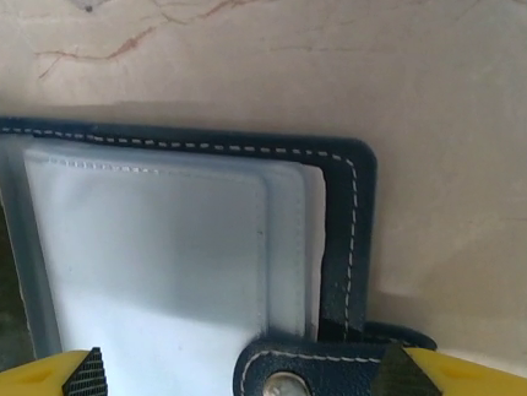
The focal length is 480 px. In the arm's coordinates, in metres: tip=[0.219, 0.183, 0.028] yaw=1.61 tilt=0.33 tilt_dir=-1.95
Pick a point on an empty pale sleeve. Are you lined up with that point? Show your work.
Empty pale sleeve: pixel (169, 266)
Spot straight below the gripper: (253, 352)
Offset right in the image ≈ -0.018 m
Offset up in the image ≈ 0.017 m
Image right, in the arm's axes = (cos(yaw), sin(yaw)) = (cos(1.61), sin(1.61)) = (-0.039, 0.999)
Image up, in the arm's axes = (-sin(yaw), cos(yaw)) = (-0.999, -0.039)
Move = offset right × image right + offset up × image up = -0.018 × (-0.039, 0.999) + 0.017 × (-0.999, -0.039) = (-0.016, -0.019) m
Goal = tip + move = (0.219, 0.183) + (-0.016, -0.019) = (0.203, 0.164) m
Distance to move = √((-0.016)² + (-0.019)²) = 0.025 m
Lined up (within 0.02 m)? 0.025 ≥ 0.02, so no
